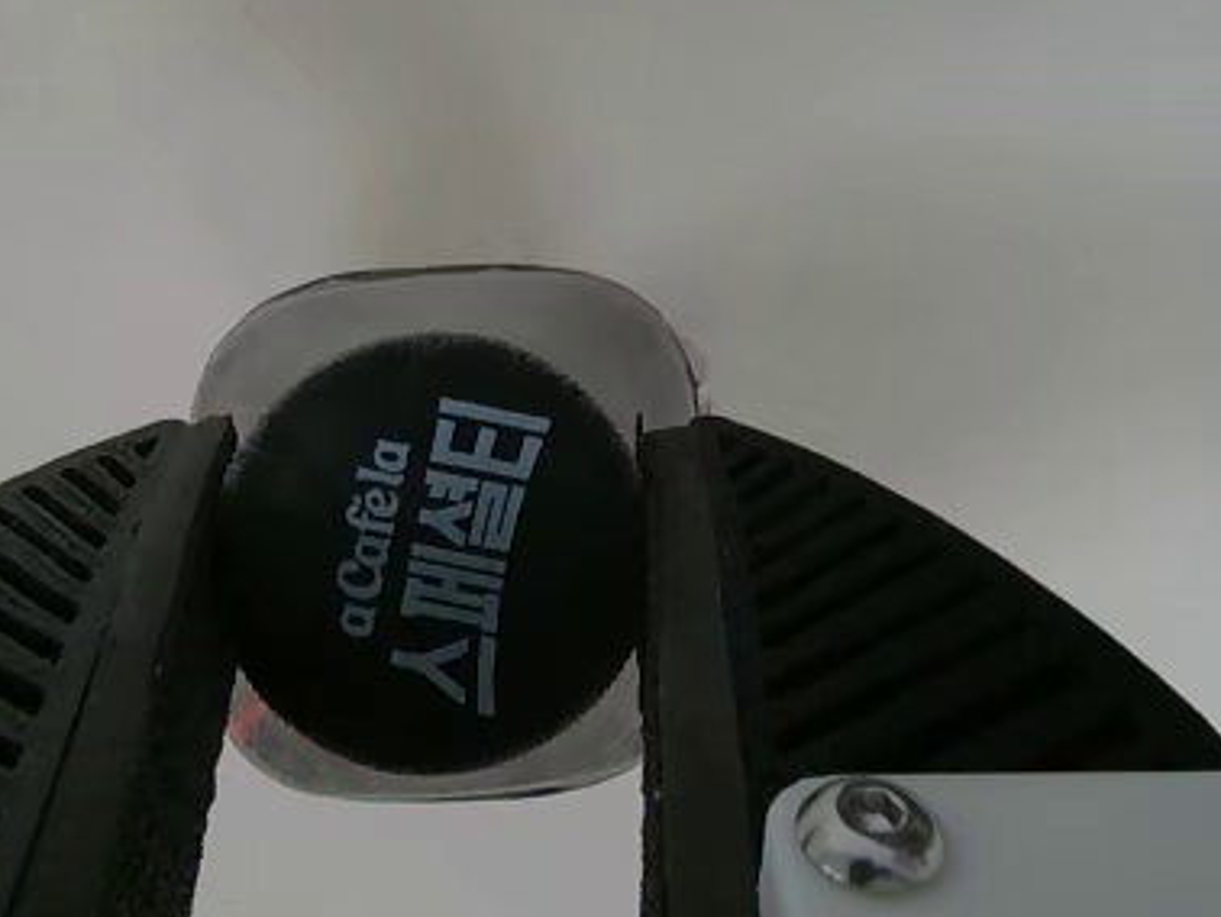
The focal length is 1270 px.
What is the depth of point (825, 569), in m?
0.094
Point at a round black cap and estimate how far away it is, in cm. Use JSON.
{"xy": [434, 566], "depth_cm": 10.6}
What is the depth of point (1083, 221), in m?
0.294
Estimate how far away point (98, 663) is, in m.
0.085
